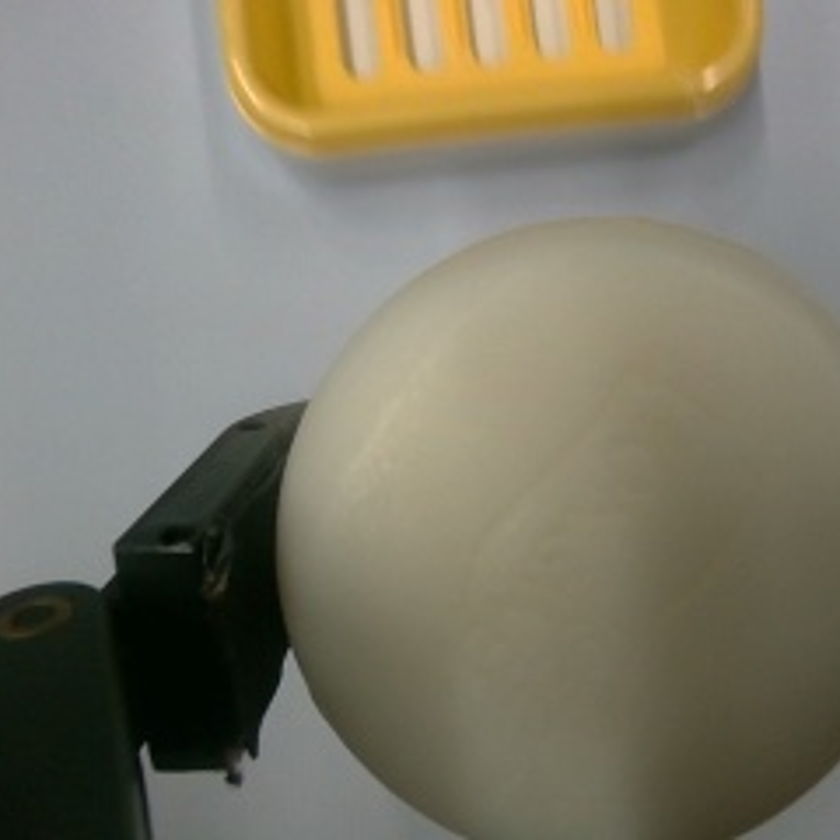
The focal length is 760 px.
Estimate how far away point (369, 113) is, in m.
0.177
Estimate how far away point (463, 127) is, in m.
0.181
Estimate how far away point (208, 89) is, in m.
0.212
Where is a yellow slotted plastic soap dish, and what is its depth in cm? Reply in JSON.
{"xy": [481, 71], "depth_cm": 20.5}
